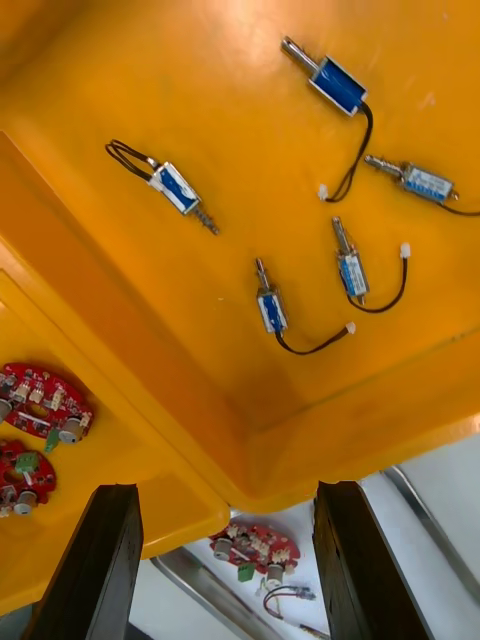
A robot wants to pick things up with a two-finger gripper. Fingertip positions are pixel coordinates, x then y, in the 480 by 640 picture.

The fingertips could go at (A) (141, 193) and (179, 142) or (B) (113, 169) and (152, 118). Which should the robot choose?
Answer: A

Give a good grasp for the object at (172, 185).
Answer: [[150, 202], [194, 159]]

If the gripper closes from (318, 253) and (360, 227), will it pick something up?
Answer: Yes

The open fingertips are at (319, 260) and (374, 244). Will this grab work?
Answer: Yes

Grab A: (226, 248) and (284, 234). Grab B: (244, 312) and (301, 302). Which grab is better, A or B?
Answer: B

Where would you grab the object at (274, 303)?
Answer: [[245, 312], [299, 299]]

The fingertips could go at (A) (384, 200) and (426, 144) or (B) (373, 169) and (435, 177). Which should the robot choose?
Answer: A

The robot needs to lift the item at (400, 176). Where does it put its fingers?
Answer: [[388, 203], [419, 144]]

